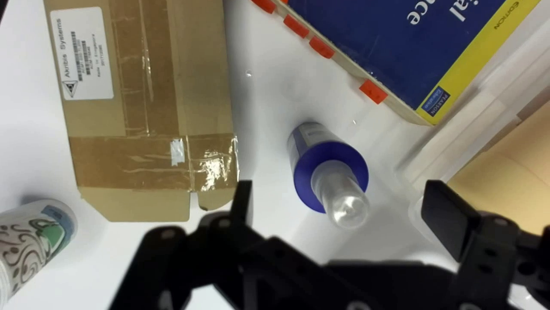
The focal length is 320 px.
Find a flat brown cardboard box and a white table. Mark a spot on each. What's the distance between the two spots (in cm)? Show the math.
Flat brown cardboard box: pixel (150, 107), depth ≈ 27.5 cm
White table: pixel (270, 172), depth ≈ 35.3 cm
Offset in the image plane ≈ 12.0 cm
Depth offset = 35.3 - 27.5 = 7.8 cm
Distance = √(offset in the image plane² + depth offset²) = √(12.0² + 7.8²) = 14.3 cm
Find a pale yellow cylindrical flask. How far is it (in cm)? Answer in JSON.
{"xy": [515, 168], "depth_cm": 28.6}
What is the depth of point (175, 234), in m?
0.107
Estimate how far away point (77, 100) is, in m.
0.282
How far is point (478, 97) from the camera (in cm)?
33.2
